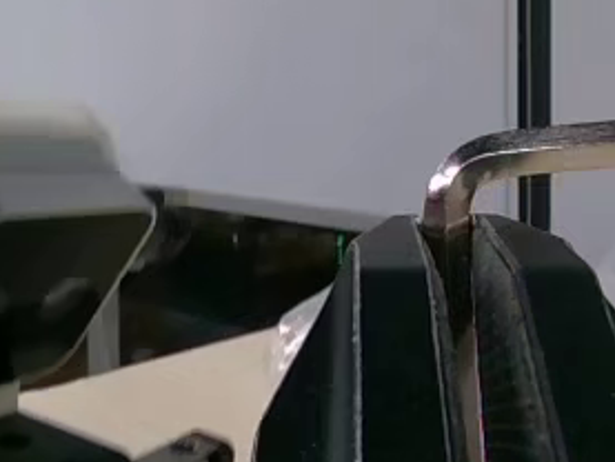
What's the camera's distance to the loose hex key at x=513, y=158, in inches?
3.7in
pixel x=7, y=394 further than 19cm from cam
No
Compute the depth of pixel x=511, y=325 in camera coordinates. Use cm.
7.4cm
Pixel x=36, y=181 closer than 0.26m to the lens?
Yes
